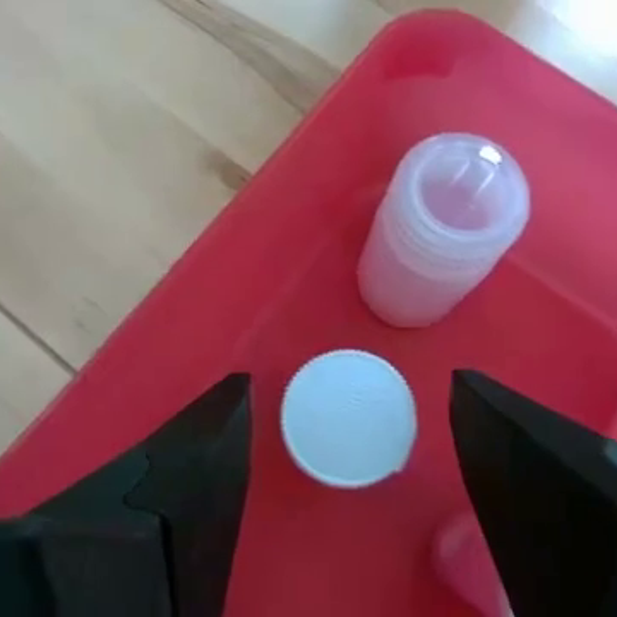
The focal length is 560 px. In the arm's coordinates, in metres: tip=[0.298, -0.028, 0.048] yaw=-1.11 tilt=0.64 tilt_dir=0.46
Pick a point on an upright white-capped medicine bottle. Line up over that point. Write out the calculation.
Upright white-capped medicine bottle: at (348, 427)
Where the gripper would land: (365, 399)
Gap right in the image ≈ -0.004 m
Gap up in the image ≈ -0.006 m
Image right, in the arm's axes = (cos(yaw), sin(yaw)) = (cos(-1.11), sin(-1.11)) = (0.445, -0.896)
Image up, in the arm's axes = (-sin(yaw), cos(yaw)) = (0.896, 0.445)
Move = gap right × image right + gap up × image up = -0.004 × (0.445, -0.896) + (-0.006) × (0.896, 0.445) = (-0.007, 0.001) m
New position = tip + move = (0.298, -0.028) + (-0.007, 0.001) = (0.291, -0.027) m
Distance to move = √((-0.007)² + 0.001²) = 0.007 m
Lined up already (within 0.02 m)? 0.007 < 0.02, so yes
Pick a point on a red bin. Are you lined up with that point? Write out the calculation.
Red bin: at (571, 343)
Where the gripper would land: (365, 399)
Gap right in the image ≈ 0.070 m
Gap up in the image ≈ 0.024 m
Image right, in the arm's axes = (cos(yaw), sin(yaw)) = (cos(-1.11), sin(-1.11)) = (0.445, -0.896)
Image up, in the arm's axes = (-sin(yaw), cos(yaw)) = (0.896, 0.445)
Move = gap right × image right + gap up × image up = 0.070 × (0.445, -0.896) + 0.024 × (0.896, 0.445) = (0.053, -0.052) m
New position = tip + move = (0.298, -0.028) + (0.053, -0.052) = (0.351, -0.080) m
Distance to move = √(0.053² + (-0.052)²) = 0.074 m
Lined up (within 0.02 m)? 0.074 ≥ 0.02, so no
